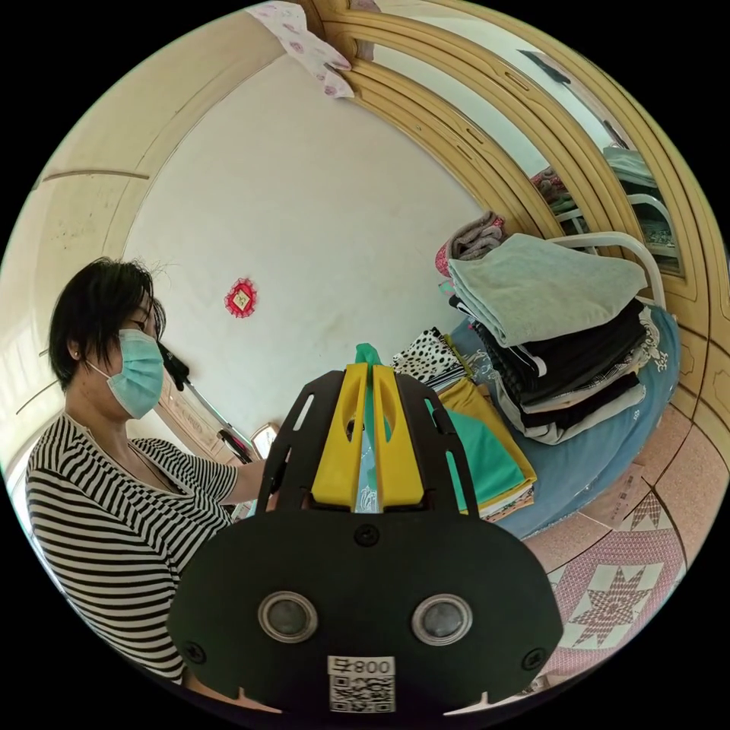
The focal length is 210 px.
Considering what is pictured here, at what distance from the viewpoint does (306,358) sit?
6.809 ft

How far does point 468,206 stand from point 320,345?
1886mm

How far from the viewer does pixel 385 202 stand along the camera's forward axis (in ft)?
4.812

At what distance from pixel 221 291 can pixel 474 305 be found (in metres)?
2.354

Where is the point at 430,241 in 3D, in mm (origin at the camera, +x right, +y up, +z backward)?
(519, 1114, -1577)

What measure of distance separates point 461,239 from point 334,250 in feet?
3.655

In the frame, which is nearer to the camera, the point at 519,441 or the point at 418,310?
the point at 519,441

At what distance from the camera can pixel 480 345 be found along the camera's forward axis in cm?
136.2

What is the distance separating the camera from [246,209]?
4.940 feet

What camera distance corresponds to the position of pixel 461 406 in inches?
34.75

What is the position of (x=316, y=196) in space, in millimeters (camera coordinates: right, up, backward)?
(-463, 1536, -1464)

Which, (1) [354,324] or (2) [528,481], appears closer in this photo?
(2) [528,481]

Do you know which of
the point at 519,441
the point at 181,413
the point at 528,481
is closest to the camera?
the point at 528,481

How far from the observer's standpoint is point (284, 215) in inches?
60.59

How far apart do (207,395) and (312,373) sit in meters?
1.681

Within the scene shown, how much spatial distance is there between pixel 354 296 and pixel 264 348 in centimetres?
108.8

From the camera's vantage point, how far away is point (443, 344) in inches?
55.45

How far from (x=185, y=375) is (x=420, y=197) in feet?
10.996

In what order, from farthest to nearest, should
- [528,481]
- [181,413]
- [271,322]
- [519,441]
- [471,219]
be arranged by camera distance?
[181,413] → [271,322] → [471,219] → [519,441] → [528,481]

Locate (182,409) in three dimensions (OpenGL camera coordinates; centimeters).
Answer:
(-304.2, -59.7, -263.8)

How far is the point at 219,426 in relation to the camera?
2.563 m

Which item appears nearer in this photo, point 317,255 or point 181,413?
point 317,255

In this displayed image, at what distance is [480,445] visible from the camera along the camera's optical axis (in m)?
0.616
